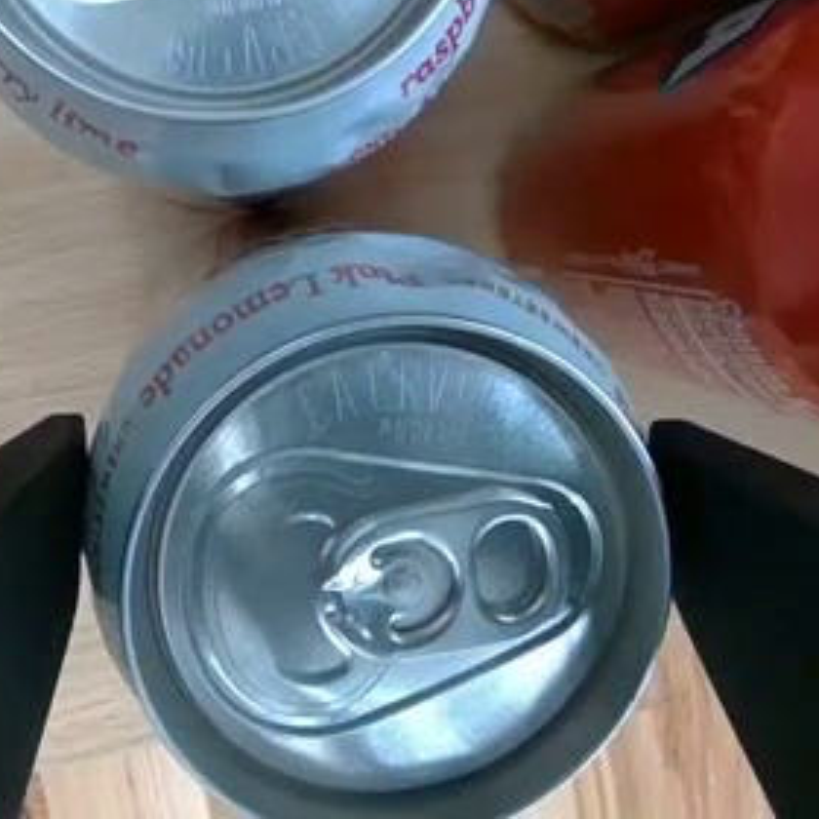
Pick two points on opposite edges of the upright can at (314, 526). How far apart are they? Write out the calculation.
Physical span ≈ 5.8 cm
Edges: (89, 526), (665, 526)
Apparent span = 665 - 89 = 576 px
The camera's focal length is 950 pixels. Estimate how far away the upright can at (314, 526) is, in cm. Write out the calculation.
Depth = focal length * physical span / apparent span = 950 * 5.8 / 576 = 9.6 cm
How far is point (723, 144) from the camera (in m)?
0.11
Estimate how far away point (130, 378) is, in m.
0.10
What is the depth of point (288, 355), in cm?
9.1
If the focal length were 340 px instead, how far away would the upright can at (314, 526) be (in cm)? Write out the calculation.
Depth = focal length * physical span / apparent span = 340 * 5.8 / 576 = 3.4 cm
